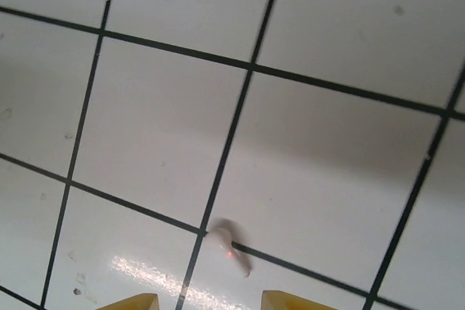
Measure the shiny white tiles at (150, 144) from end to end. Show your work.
Physical size ≈ 9.3 cm
Edge pixels: (136, 202), (174, 55)
Size in the image = √((174 - 136)² + (202 - 55)²) = 152 px
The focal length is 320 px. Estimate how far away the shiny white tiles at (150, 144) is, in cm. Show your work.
Distance = focal length × physical size / size in the image = 320 × 9.3 / 152 = 19.6 cm
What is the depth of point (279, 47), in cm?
17.4
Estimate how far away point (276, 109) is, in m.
0.178
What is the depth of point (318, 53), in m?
0.169
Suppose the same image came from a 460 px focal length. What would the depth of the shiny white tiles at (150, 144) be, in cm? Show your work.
Distance = focal length × physical size / size in the image = 460 × 9.3 / 152 = 28.1 cm
